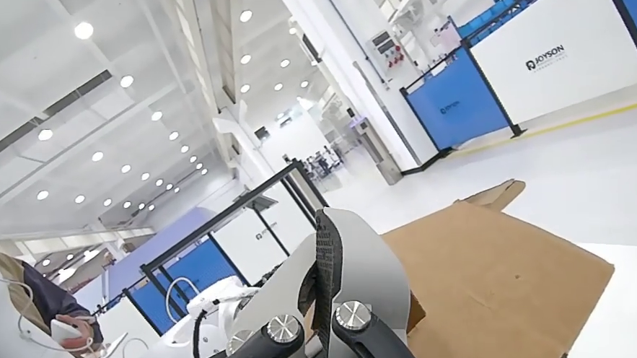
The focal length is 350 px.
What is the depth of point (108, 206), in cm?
522.0
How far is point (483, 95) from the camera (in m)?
3.17
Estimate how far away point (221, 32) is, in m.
4.59
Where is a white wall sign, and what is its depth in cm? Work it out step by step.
Pixel: (568, 50)
Endpoints: (494, 89), (622, 21)
Apparent span = √((622 − 494)² + (89 − 21)²) = 145 px
True span ≈ 101.2 cm
Depth = focal length × true span / apparent span = 350 × 101.2 / 145 = 244.3 cm
